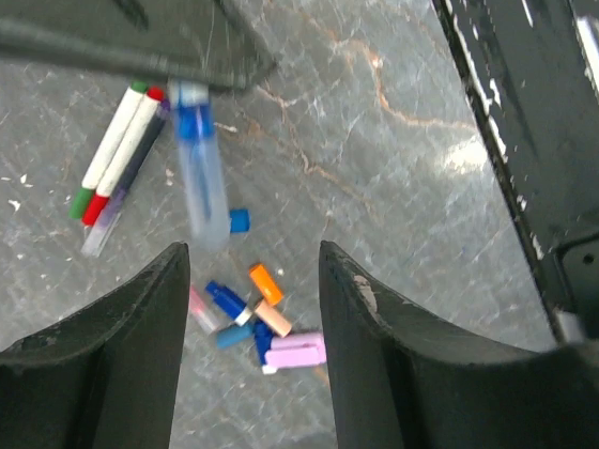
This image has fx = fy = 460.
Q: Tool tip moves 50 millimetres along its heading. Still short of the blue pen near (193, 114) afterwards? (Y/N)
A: N
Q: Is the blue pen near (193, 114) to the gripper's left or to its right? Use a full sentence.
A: With the gripper as reference, the blue pen near (193, 114) sits to the left.
